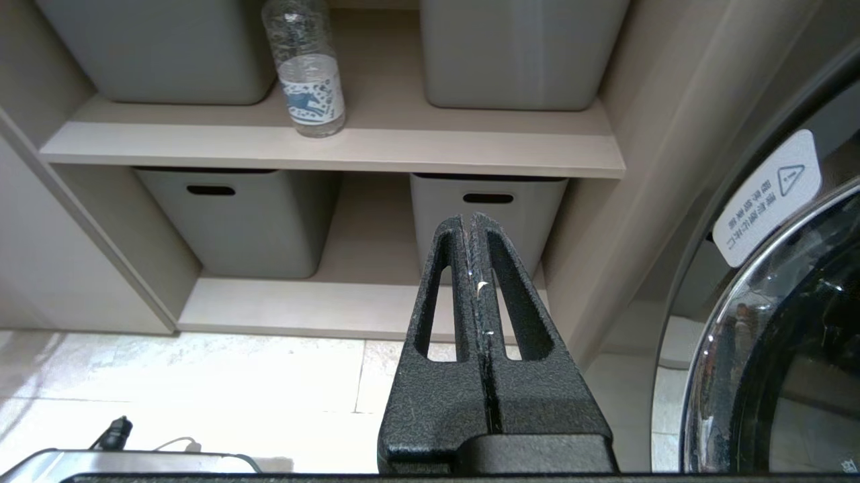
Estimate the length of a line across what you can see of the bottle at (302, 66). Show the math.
Physical span ≈ 6.7 cm
Opposite edges: (277, 71), (336, 61)
Span in pixels = sqrt((336 - 277)^2 + (71 - 61)^2) = 60 px
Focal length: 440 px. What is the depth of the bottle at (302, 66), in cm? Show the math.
Distance = focal length * physical span / span in pixels = 440 * 6.7 / 60 = 49.1 cm
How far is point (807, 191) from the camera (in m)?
0.261
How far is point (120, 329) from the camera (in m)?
0.842
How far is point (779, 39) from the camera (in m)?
0.352
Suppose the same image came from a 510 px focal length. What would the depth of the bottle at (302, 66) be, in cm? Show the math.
Distance = focal length * physical span / span in pixels = 510 * 6.7 / 60 = 57.0 cm
